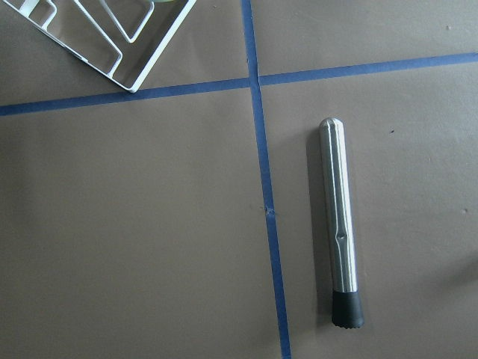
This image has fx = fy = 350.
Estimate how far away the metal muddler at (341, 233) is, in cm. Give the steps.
Physical size ≈ 20.8 cm
Opposite edges: (334, 118), (348, 327)
Size in pixels = √((348 - 334)² + (327 - 118)²) = 209 px
Distance from the camera = focal length × physical size / size in pixels = 350 × 20.8 / 209 = 34.8 cm
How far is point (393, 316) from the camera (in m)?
0.367
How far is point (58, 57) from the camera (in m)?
0.344
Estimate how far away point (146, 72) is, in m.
0.347
